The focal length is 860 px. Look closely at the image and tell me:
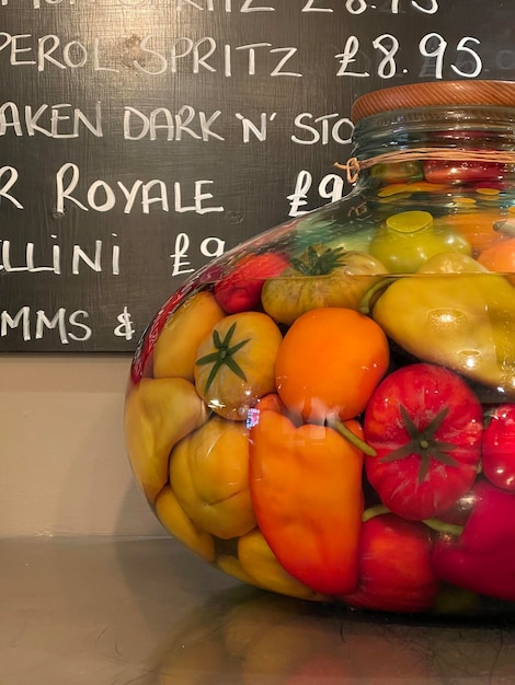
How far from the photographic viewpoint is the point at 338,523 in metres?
0.51

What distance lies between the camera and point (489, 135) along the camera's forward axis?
0.61 m

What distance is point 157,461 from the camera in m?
0.59

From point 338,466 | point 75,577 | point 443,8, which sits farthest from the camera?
point 443,8

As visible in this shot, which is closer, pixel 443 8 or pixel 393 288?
pixel 393 288

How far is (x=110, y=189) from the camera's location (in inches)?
35.5

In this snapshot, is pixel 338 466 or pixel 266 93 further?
pixel 266 93

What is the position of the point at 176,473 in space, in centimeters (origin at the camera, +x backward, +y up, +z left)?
(-57, -9, 5)

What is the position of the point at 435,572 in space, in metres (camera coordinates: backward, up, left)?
(-0.51, -0.14, -0.11)

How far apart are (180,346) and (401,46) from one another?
0.48m

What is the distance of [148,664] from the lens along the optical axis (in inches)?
20.6

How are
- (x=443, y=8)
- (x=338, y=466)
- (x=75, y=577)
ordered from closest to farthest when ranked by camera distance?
(x=338, y=466) < (x=75, y=577) < (x=443, y=8)

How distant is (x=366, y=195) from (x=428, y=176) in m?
0.05

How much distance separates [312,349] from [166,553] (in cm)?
40

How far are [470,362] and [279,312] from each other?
0.41ft

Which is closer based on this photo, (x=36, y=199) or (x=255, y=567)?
(x=255, y=567)

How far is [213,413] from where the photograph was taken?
0.55 m

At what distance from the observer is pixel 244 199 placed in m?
0.90

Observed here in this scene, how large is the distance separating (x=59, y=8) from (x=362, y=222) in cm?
47

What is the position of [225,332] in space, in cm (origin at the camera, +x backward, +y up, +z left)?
(-56, 1, 2)

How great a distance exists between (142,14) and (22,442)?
0.47m

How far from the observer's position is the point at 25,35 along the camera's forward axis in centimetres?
90

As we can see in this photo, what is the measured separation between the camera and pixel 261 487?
0.52m
